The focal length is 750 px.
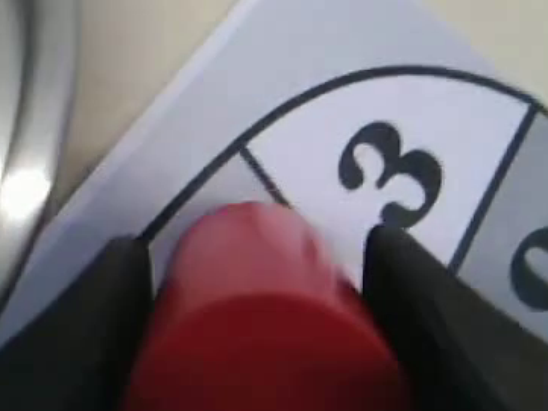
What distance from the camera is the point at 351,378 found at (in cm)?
9.0

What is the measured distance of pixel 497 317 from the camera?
0.091 meters

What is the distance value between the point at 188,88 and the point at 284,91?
0.068ft

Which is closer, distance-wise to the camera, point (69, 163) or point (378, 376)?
point (378, 376)

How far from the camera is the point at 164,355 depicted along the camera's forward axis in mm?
87

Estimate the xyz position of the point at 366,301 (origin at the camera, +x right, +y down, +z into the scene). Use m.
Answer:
(0.014, 0.014, 0.115)

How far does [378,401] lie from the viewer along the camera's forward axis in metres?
0.090

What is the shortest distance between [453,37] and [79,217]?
0.090 metres

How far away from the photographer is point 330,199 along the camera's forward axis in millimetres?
161

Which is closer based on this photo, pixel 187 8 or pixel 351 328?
pixel 351 328

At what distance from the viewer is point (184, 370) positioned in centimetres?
8.7

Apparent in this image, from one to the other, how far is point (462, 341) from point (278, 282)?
0.070ft

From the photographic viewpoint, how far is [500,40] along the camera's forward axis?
0.548 feet

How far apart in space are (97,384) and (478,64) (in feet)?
0.379

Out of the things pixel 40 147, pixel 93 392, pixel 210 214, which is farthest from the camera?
pixel 210 214

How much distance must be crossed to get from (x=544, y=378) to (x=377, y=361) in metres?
0.019

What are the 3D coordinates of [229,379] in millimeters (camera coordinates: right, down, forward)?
(-5, 20, 88)

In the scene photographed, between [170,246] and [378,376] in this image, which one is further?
[170,246]

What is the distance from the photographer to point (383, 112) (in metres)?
0.163

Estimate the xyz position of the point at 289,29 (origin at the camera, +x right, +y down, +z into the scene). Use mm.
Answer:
(3, -38, 160)

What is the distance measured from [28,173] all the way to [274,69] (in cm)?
6.8

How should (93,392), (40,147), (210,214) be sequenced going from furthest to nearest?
(210,214)
(40,147)
(93,392)

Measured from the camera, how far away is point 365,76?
6.39 inches
